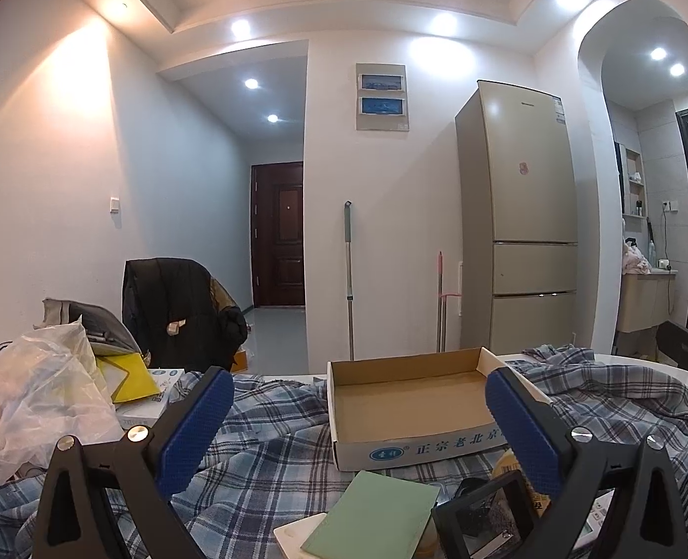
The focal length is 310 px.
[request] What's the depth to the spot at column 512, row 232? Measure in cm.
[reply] 123.1 cm.
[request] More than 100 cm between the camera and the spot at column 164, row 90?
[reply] Yep.
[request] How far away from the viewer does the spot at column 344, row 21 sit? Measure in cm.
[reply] 150.1 cm.
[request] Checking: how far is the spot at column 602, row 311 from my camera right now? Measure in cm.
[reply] 131.1 cm.
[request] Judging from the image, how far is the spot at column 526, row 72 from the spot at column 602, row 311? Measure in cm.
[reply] 177.2 cm.
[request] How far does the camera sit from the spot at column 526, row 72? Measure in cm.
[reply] 156.8 cm.
